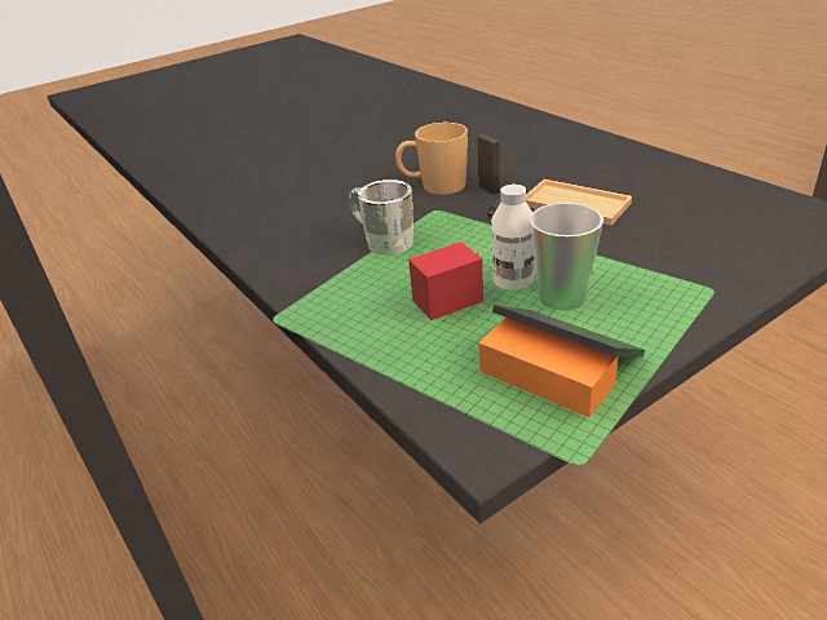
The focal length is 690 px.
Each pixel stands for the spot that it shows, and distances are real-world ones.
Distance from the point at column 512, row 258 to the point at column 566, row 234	7.2 cm
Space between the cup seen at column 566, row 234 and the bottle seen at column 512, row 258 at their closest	0.8 cm
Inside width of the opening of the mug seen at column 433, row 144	7.8 cm
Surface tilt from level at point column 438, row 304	90 degrees
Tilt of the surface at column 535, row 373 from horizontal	89 degrees
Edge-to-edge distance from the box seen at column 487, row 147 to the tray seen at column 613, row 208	5.2 cm
